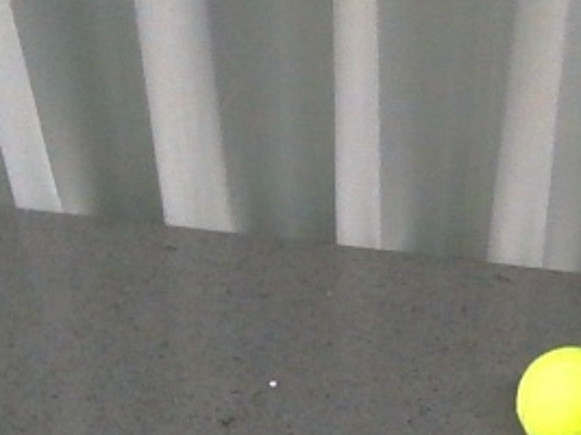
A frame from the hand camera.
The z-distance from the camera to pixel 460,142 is 70.0 centimeters.
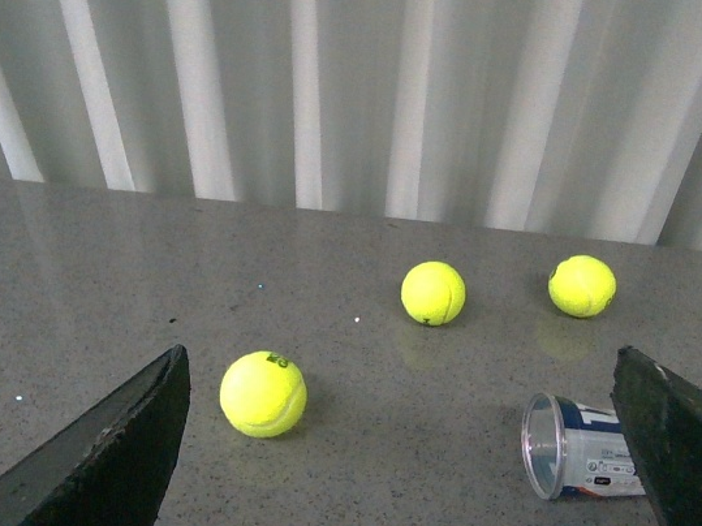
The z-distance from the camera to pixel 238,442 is 41.6 centimeters.
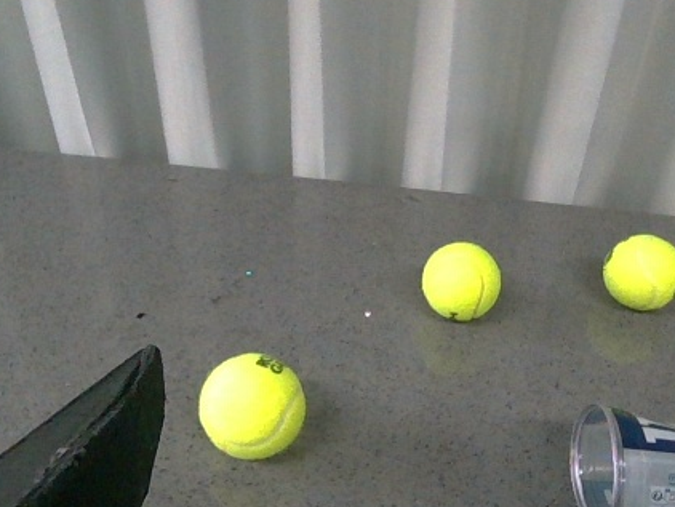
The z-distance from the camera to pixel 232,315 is 55.1 centimeters.
